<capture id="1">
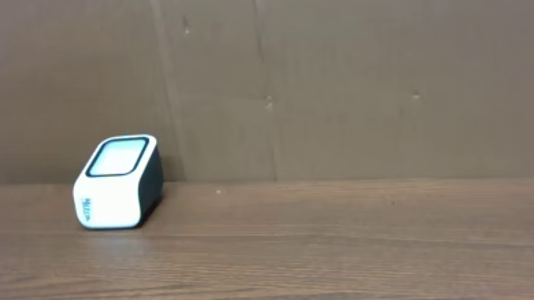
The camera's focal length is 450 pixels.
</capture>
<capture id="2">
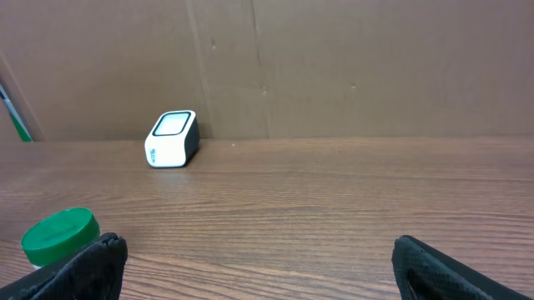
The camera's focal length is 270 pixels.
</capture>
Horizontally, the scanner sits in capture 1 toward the left.
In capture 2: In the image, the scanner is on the left.
